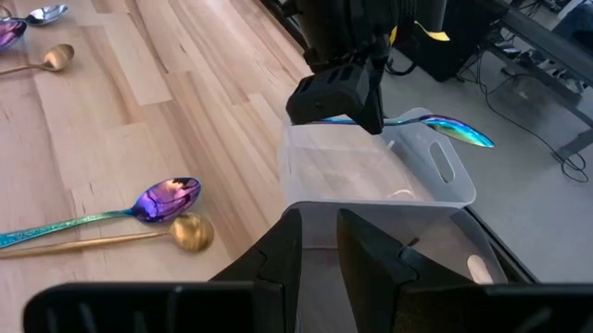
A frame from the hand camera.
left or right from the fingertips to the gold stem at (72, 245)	left
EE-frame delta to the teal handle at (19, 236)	left: 0.241 m / down: 0.085 m / forward: 0.117 m
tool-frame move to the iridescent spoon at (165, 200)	left: 0.132 m / down: 0.071 m / forward: 0.158 m
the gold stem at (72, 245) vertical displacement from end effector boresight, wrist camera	down: 0.096 m
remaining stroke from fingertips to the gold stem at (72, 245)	0.120 m
